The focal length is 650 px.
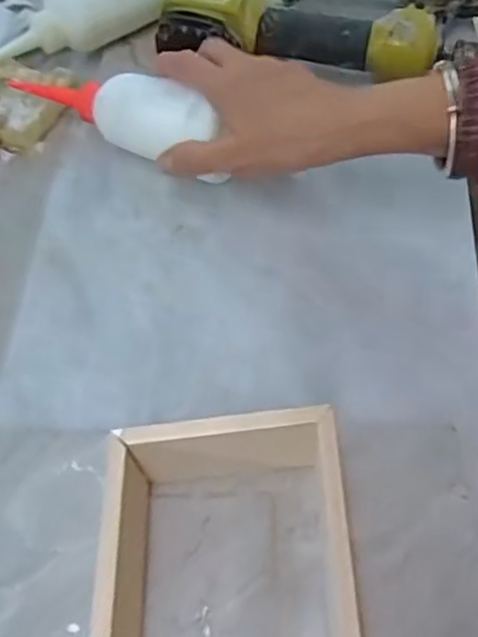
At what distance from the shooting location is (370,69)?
461 mm

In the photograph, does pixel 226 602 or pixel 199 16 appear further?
pixel 199 16

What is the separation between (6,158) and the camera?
474 mm

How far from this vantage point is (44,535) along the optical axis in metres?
0.33

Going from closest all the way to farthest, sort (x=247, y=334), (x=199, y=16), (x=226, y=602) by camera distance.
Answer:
(x=226, y=602), (x=247, y=334), (x=199, y=16)

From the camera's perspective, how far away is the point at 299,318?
0.39 meters

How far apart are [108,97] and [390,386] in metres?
0.27

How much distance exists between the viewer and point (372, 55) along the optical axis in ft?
1.48

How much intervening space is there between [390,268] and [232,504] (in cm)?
17.5

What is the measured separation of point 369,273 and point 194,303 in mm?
111

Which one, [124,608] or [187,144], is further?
[187,144]

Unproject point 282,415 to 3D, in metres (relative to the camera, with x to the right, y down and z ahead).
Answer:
(0.019, 0.043, 0.292)

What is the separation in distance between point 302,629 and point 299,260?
0.684 ft

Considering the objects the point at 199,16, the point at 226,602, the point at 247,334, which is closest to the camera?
the point at 226,602

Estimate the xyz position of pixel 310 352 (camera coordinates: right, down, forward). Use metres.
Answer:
(0.042, 0.019, 0.379)

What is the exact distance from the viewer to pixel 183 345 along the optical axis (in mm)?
385

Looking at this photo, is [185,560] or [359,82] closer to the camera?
[185,560]

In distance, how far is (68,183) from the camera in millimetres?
461

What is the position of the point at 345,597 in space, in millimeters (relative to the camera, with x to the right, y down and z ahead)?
(42, 110, 264)

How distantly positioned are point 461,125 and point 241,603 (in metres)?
0.26

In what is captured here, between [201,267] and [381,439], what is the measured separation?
0.504 ft

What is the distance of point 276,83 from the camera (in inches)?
14.84

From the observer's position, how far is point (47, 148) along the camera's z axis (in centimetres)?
47.7
